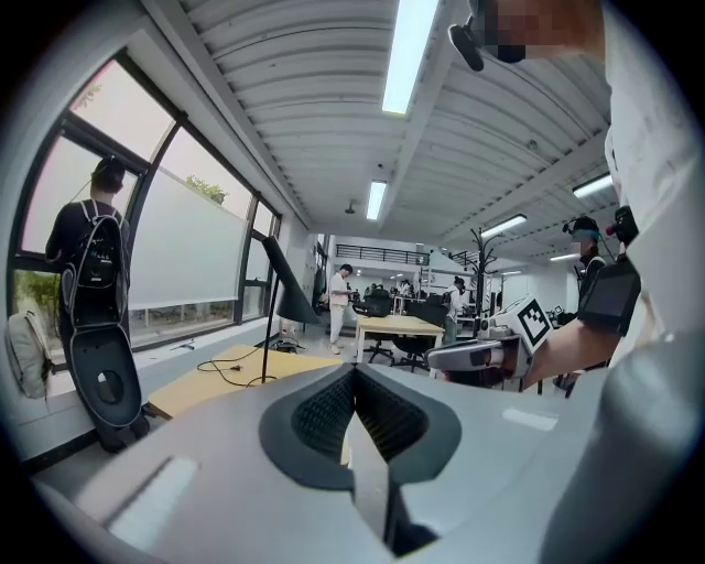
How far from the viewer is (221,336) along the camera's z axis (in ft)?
5.595

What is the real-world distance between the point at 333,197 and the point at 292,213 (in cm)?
96.1

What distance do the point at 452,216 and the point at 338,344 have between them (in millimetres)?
3669

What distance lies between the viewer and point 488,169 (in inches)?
64.36

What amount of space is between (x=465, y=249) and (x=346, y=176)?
12.746 feet

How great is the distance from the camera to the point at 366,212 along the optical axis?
3676mm

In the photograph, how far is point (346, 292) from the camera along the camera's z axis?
2982mm

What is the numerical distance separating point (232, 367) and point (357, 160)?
8.520ft

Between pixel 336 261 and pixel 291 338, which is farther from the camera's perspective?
pixel 336 261

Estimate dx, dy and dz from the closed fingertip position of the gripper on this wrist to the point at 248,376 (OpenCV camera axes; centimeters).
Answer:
(-41.8, 32.5, 43.3)

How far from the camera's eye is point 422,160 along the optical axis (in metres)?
1.835

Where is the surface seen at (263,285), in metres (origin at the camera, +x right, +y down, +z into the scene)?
(-1.751, 0.101, 3.071)

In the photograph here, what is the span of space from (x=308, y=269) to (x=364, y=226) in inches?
78.01

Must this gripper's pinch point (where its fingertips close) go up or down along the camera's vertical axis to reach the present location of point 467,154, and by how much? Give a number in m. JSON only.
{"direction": "up", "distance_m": 1.630}

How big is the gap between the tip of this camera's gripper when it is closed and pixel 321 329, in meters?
4.188

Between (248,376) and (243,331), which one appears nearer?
(248,376)

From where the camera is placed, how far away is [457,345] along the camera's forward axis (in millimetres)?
230

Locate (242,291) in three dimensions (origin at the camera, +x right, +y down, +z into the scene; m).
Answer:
(-1.714, 0.166, 2.335)

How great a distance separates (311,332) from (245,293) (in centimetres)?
175.9

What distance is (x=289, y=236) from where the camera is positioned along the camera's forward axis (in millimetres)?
3324

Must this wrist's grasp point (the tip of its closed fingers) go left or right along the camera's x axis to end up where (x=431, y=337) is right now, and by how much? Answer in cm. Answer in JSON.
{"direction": "right", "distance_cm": 99.9}

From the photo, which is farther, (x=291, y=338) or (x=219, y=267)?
(x=291, y=338)

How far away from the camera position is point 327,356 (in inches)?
100.55

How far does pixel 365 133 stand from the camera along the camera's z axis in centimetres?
155.7

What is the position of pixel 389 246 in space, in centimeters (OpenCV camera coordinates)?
(115.3, -107.6, 503.1)

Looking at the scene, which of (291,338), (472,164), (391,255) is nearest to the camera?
(472,164)

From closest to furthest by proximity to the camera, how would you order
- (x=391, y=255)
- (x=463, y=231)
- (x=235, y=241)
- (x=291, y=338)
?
(x=235, y=241) → (x=291, y=338) → (x=463, y=231) → (x=391, y=255)
